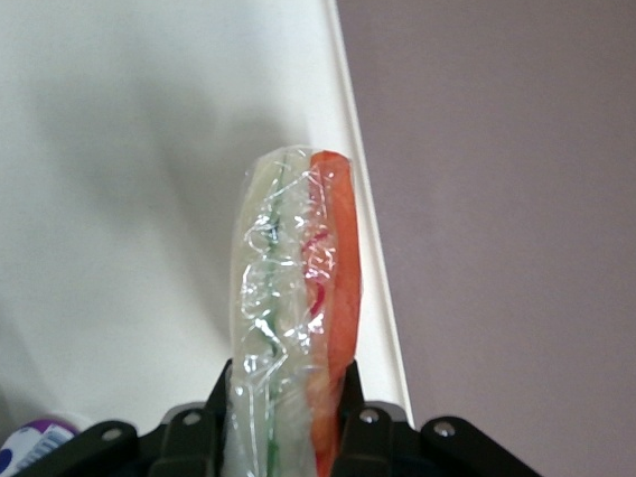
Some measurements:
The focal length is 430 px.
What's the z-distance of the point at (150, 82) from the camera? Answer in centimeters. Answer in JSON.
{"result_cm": 24.4}
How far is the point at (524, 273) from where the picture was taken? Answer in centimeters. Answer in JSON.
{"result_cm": 28.1}
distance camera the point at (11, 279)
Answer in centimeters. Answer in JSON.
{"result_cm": 26.1}
